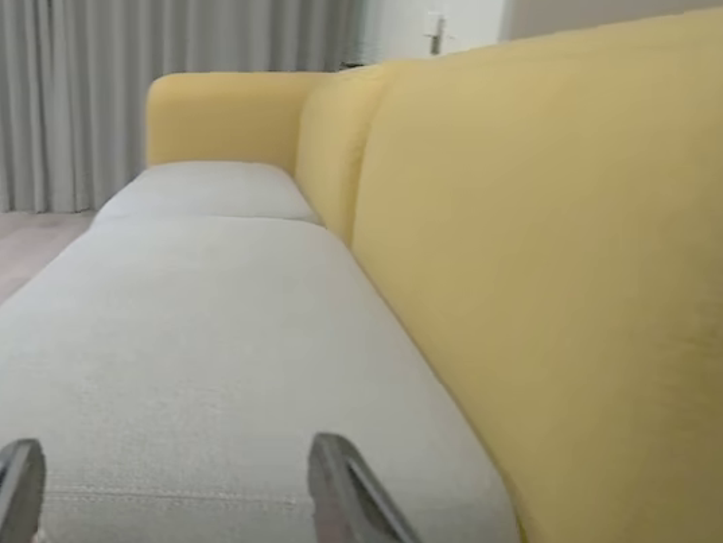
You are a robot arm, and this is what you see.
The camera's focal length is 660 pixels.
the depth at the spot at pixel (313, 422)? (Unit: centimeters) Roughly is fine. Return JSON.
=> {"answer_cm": 56}
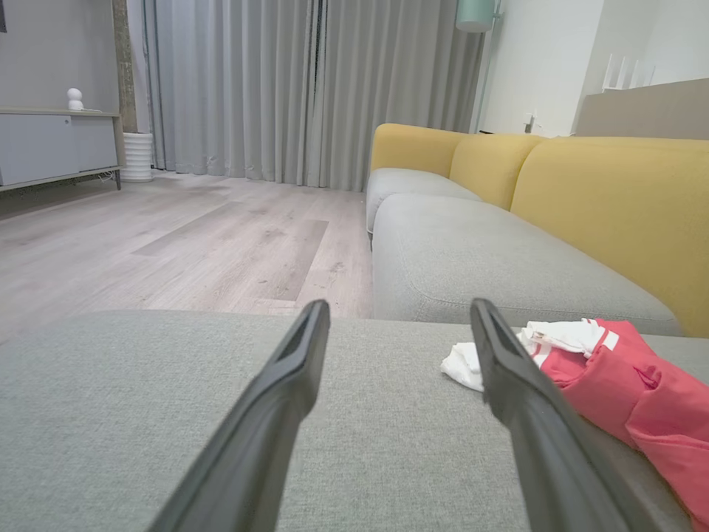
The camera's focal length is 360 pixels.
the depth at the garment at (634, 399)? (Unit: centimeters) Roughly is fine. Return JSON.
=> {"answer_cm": 22}
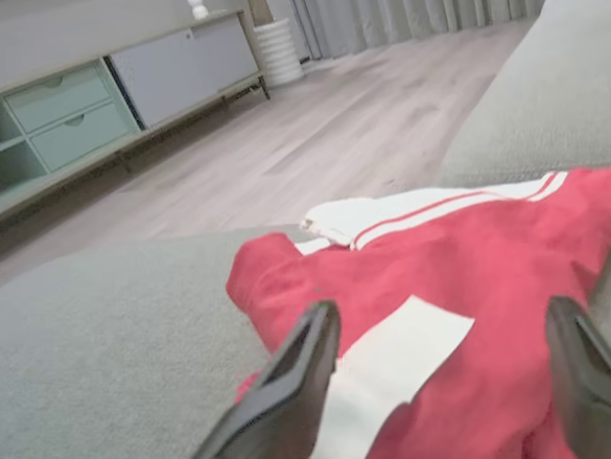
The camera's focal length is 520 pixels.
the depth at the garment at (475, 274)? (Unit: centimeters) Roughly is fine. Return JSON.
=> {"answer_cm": 20}
